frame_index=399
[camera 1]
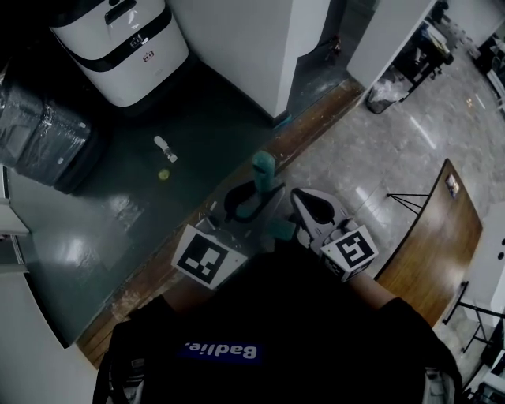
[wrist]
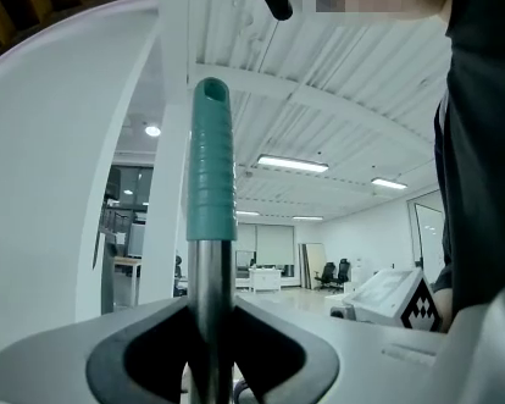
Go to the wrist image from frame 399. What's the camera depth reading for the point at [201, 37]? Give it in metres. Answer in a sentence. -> The depth is 1.18 m.
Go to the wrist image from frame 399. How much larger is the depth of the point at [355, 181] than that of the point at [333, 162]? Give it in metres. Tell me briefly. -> 0.83 m behind.
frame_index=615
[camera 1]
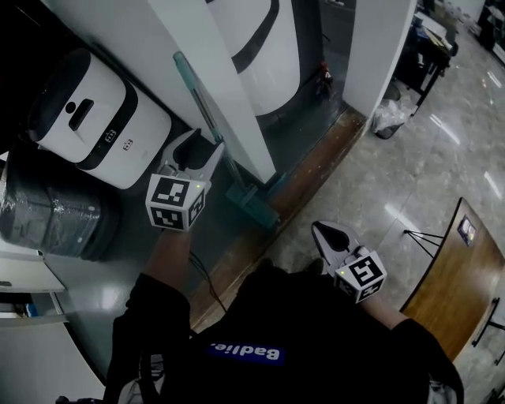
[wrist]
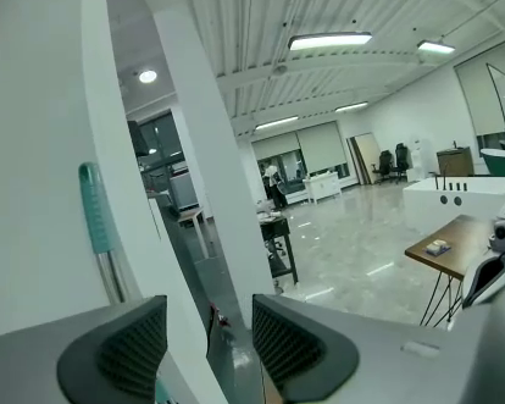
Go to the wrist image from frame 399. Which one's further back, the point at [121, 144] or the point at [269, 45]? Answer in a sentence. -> The point at [121, 144] is the farther one.
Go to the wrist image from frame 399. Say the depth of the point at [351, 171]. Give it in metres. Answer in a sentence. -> It's about 3.75 m away.
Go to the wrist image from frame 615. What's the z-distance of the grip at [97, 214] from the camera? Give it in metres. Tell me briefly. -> Roughly 0.14 m from the viewpoint.
